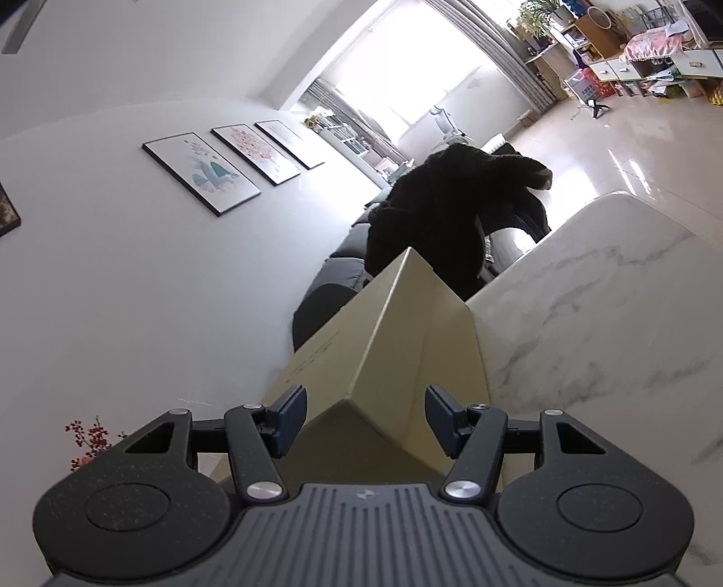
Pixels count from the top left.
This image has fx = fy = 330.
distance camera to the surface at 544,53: 255.0 centimetres
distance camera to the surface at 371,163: 411.3 centimetres
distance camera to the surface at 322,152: 333.4 centimetres
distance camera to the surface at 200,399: 105.6 centimetres
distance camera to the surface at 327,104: 410.1 centimetres
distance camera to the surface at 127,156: 140.1 centimetres
